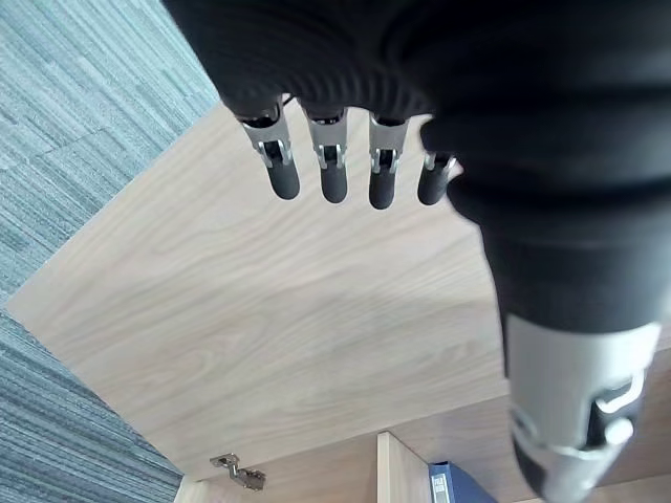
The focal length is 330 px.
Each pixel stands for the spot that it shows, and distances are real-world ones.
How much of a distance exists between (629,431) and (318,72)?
0.098m

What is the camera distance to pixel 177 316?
36.3cm

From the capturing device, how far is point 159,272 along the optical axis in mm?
342

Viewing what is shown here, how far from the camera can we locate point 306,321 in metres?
0.328

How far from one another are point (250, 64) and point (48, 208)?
26.28 inches

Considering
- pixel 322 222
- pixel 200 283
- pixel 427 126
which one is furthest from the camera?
pixel 200 283

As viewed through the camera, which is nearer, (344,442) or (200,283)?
(200,283)

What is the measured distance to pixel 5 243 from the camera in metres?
0.473

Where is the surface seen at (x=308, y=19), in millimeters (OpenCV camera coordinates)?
(-6, -42, 55)

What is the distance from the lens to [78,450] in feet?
1.523

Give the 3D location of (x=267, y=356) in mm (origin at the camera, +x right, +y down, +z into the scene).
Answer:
(-82, 95, 359)

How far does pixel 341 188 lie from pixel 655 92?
134mm

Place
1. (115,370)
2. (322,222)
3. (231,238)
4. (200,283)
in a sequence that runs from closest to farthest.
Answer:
1. (322,222)
2. (231,238)
3. (200,283)
4. (115,370)

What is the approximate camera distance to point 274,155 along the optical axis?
0.421 feet

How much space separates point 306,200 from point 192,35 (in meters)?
0.217

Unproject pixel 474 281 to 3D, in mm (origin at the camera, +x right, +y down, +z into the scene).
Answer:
(109, 9, 272)

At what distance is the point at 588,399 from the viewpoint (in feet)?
0.210

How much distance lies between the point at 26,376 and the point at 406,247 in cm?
53.7

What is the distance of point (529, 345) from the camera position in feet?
0.216

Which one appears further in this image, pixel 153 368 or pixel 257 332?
pixel 153 368

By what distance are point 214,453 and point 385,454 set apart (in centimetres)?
26.0

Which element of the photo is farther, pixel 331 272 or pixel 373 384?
pixel 373 384

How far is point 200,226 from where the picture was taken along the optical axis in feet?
1.018
